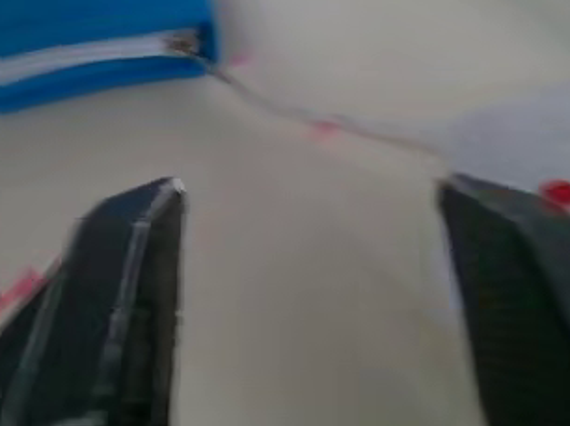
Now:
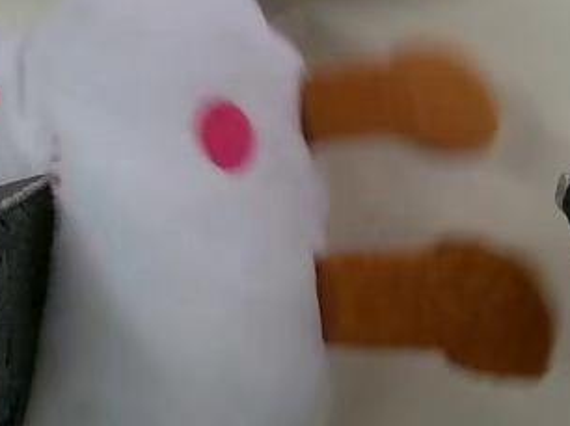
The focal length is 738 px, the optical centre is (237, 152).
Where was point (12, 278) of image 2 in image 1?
on the gripper
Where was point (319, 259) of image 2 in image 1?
out of view
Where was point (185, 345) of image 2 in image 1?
out of view
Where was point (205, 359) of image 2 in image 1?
out of view
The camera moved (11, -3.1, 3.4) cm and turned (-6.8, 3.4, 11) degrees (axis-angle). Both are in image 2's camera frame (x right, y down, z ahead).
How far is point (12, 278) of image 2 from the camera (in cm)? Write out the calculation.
Same point in image 1: it moves with the camera, so can't triangulate
Depth by eye ≈ 7.9 cm
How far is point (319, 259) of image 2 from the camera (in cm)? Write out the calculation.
Same point in image 1: out of view, so can't triangulate
Depth by eye ≈ 10.3 cm
